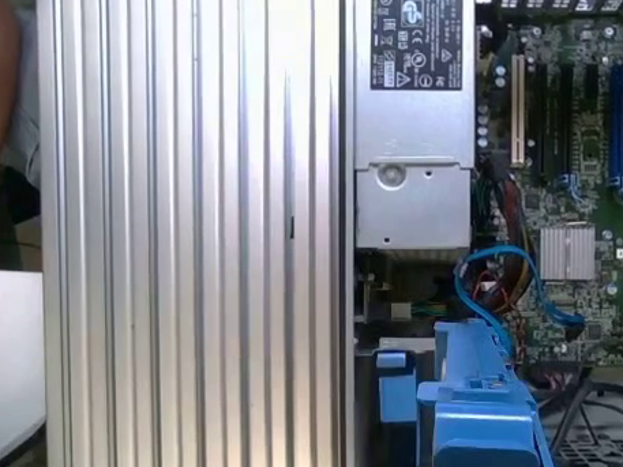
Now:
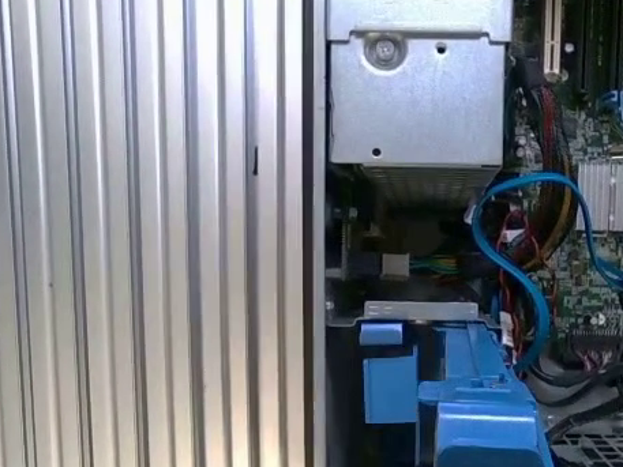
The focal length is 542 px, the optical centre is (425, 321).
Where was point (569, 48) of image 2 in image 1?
[530, 143]
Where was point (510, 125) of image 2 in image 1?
[486, 204]
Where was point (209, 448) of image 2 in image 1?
[254, 454]
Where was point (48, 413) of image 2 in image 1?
[128, 427]
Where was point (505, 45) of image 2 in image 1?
[470, 170]
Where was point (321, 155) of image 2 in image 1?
[350, 241]
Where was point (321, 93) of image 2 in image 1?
[350, 203]
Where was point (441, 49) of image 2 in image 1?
[428, 173]
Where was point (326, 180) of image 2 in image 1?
[354, 257]
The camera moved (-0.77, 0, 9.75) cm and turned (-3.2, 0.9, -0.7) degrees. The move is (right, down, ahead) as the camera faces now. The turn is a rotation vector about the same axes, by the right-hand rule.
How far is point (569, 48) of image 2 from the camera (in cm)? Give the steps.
Match in image 1: (530, 143)
Lens distortion: small
With the camera's turn undone = (530, 143) rotated by (3.2, -0.9, 0.7) degrees = (526, 111)
Shift in y = 111 - 48 = 63 px
Pixels from centre = 111 - 321 = -210 px
Depth = (focal length * move down - pixels from centre * move ahead) / shift = (542 * 0 - (-210) * 9.75) / 63 = (0 - (-2047.5)) / 63 = 2047.5 / 63 = 32.5 cm
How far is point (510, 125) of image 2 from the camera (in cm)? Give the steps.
Match in image 1: (486, 204)
Lens distortion: small
With the camera's turn undone = (486, 204) rotated by (3.2, -0.9, 0.7) degrees = (480, 173)
Shift in y = 173 - 125 = 48 px
Pixels from centre = 173 - 321 = -148 px
Depth = (focal length * move down - pixels from centre * move ahead) / shift = (542 * 0 - (-148) * 9.75) / 48 = (0 - (-1443)) / 48 = 1443 / 48 = 30.1 cm
